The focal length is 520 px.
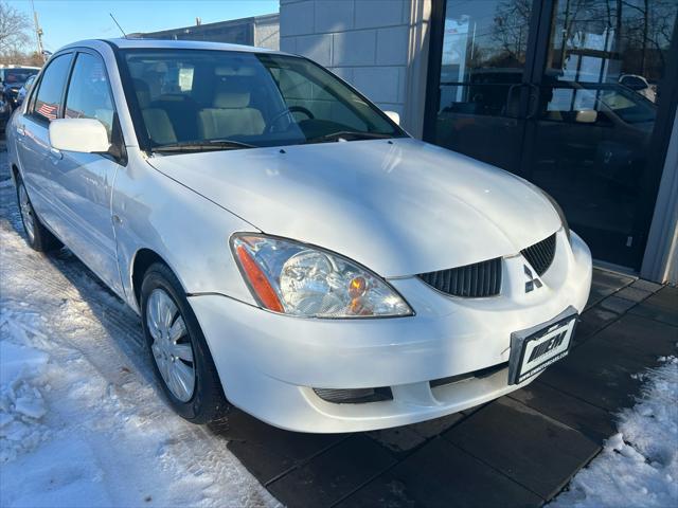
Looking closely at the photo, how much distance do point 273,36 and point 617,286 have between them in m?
22.8

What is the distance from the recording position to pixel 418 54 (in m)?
5.37

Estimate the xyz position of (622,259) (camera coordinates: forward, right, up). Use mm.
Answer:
(4203, 2282, -47)

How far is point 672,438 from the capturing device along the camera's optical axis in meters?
2.16

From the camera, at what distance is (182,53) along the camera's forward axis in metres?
2.86

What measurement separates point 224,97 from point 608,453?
2.42 metres

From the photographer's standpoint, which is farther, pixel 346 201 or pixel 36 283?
pixel 36 283

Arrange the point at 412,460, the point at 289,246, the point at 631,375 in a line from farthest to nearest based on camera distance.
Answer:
the point at 631,375, the point at 412,460, the point at 289,246

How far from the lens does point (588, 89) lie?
13.9ft

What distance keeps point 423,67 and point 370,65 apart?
658mm

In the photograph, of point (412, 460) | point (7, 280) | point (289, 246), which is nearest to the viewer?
point (289, 246)

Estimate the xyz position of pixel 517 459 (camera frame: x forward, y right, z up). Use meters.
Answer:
(2.07, 0.71, -0.82)

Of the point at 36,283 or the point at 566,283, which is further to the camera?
the point at 36,283

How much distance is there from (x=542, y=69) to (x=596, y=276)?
1.83 meters

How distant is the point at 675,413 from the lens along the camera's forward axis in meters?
2.34

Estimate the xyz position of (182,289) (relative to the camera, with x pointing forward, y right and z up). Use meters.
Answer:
(1.96, -0.59, -0.13)

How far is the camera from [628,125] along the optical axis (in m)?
4.02

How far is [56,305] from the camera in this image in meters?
3.33

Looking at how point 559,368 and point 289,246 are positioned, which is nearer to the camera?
point 289,246

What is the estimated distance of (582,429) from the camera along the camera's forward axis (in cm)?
227

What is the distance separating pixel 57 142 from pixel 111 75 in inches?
17.1

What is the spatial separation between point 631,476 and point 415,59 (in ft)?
14.7

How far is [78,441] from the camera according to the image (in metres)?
2.09
